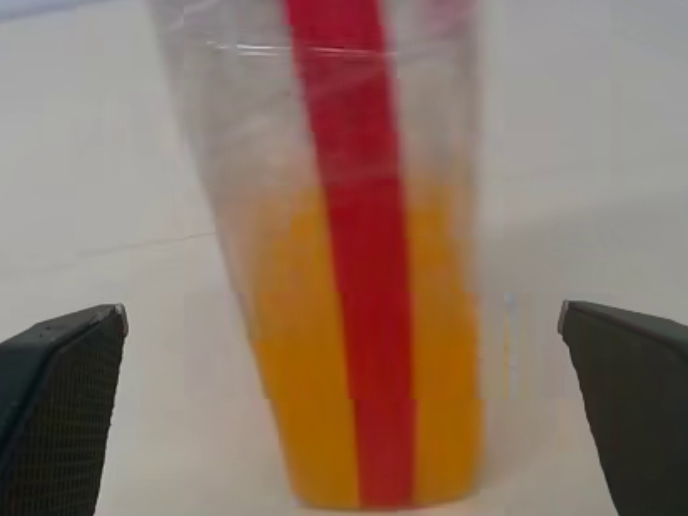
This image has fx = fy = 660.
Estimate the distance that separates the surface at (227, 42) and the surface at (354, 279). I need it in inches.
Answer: 1.7
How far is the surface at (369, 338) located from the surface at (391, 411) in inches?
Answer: 0.7
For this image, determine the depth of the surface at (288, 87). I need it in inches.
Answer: 3.7
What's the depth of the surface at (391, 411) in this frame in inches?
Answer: 4.9
